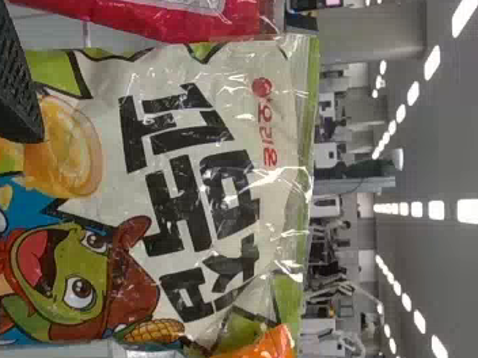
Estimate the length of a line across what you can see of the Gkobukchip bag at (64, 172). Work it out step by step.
Physical size ≈ 13.0 cm
Opposite edges: (59, 52), (71, 341)
Apparent size = √((71 − 59)² + (341 − 52)²) = 289 px
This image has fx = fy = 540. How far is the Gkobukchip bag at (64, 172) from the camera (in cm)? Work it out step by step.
Distance = focal length × physical size / apparent size = 540 × 13.0 / 289 = 24.3 cm
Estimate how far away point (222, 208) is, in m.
0.24
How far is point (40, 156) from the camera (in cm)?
22.3
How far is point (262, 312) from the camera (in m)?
0.27
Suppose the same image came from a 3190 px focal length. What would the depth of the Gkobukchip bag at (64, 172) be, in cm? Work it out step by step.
Distance = focal length × physical size / apparent size = 3190 × 13.0 / 289 = 143.5 cm
